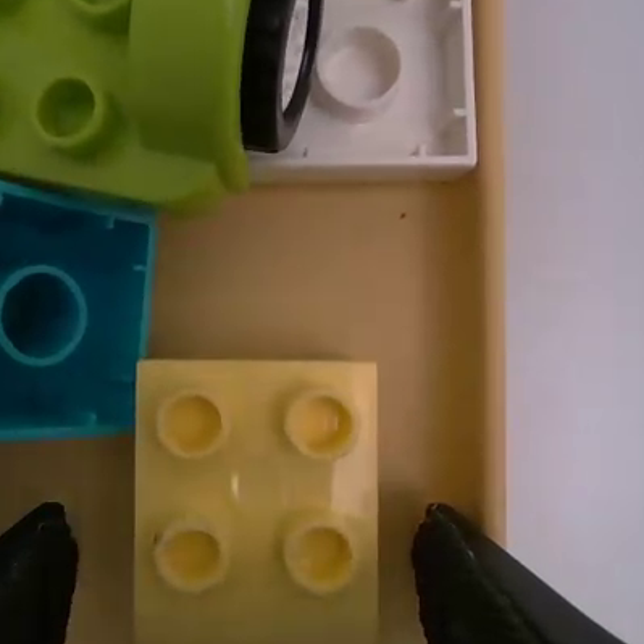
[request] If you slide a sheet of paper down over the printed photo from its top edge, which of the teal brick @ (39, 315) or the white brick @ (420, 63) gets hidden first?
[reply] The white brick.
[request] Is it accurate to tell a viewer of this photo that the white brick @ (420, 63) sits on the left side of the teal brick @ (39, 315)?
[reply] No.
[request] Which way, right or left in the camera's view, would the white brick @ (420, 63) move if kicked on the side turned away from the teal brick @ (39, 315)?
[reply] Left.
